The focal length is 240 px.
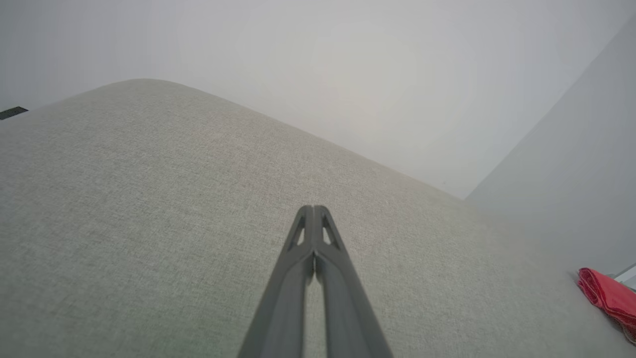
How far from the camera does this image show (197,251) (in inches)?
7.66

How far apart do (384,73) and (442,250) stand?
1.471 ft

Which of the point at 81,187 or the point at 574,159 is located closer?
the point at 81,187

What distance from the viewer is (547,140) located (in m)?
0.67

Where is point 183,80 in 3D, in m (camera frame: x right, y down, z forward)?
(-0.354, -0.231, 0.633)

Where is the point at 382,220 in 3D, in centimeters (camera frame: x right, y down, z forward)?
(8.4, 6.6, 31.7)

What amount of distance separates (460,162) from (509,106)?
18.8 centimetres

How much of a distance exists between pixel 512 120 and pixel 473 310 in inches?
23.62

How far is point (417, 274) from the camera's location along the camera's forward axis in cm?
26.6

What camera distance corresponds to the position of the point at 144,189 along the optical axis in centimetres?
22.2

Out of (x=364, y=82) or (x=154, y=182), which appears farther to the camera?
(x=364, y=82)

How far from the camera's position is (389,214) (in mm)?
335

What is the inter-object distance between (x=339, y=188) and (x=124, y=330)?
0.26 meters

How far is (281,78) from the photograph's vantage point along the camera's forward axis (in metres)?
0.62

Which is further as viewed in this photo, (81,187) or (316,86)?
(316,86)

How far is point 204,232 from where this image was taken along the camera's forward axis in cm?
20.9

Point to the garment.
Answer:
[608,298]

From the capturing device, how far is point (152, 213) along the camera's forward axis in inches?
8.11
